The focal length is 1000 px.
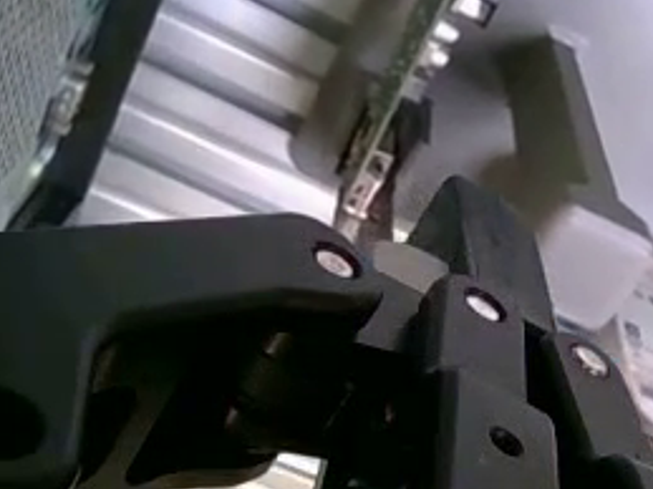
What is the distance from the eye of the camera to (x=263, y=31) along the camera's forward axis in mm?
364

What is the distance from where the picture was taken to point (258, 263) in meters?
0.109

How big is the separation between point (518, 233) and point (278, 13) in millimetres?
227

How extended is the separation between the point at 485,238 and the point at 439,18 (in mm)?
148

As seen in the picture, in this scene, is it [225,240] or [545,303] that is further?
[545,303]

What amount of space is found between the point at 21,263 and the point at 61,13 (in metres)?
0.213

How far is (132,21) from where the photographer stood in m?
0.345

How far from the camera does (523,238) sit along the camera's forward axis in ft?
0.496

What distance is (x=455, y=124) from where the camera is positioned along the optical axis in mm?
368

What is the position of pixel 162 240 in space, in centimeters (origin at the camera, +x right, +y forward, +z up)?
(-1.6, 10.2, 0.0)

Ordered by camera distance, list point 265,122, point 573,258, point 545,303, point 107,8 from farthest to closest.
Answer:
point 265,122, point 107,8, point 573,258, point 545,303

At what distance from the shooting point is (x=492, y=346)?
11.0 cm

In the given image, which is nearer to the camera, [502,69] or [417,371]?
[417,371]

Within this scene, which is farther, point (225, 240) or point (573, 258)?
point (573, 258)

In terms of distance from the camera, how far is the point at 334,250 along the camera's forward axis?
0.122 metres

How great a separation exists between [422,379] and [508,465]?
0.018 m

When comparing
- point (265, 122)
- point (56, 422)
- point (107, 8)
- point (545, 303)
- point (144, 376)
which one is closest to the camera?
point (56, 422)

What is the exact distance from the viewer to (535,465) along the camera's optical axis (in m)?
0.087

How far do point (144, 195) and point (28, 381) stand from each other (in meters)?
0.332

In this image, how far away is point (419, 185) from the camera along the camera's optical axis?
1.248 feet

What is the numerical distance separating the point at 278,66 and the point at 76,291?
29.0cm

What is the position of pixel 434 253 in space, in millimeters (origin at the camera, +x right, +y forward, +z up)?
(17, 152, -1)

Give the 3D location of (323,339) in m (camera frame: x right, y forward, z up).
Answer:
(0.000, 0.111, -0.011)
